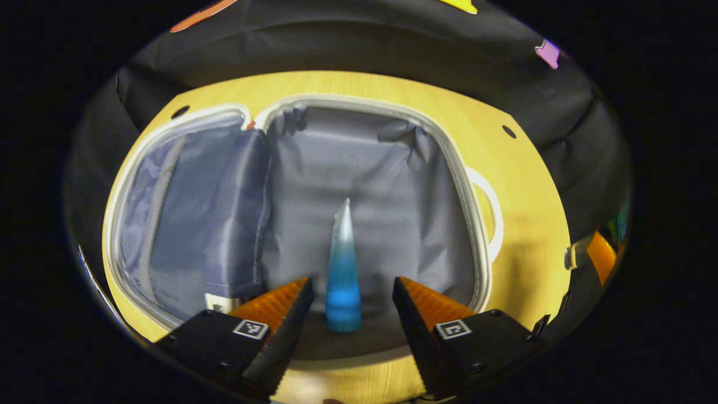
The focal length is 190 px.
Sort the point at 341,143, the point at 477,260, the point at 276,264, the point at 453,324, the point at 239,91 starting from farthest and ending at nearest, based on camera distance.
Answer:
1. the point at 239,91
2. the point at 341,143
3. the point at 276,264
4. the point at 477,260
5. the point at 453,324

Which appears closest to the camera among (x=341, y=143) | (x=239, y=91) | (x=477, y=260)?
(x=477, y=260)

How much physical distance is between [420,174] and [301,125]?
17.2 cm

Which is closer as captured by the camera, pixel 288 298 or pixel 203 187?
pixel 288 298

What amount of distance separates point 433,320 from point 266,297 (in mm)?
105

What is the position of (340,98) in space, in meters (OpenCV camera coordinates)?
(-0.023, -0.144, 0.200)

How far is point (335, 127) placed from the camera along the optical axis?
235mm

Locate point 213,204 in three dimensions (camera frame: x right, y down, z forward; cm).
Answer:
(-12.1, 0.2, 12.5)

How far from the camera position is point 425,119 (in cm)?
20.9

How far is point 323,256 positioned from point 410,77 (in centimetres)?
51.0

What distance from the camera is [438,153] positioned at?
0.670ft

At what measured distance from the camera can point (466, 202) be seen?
16.4cm

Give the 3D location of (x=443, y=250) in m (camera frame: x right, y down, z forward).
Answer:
(0.088, 0.057, 0.176)

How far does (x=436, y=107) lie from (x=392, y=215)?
0.326 meters

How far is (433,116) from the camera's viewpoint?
1.097 feet

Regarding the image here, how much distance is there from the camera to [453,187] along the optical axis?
18.1 cm

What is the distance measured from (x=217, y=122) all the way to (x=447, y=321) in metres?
0.318

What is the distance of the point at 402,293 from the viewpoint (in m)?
0.118

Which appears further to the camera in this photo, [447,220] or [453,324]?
[447,220]

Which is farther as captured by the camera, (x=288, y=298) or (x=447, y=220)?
(x=447, y=220)

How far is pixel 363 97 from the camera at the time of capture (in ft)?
1.067

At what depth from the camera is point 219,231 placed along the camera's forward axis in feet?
0.375

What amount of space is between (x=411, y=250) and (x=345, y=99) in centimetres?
21.8
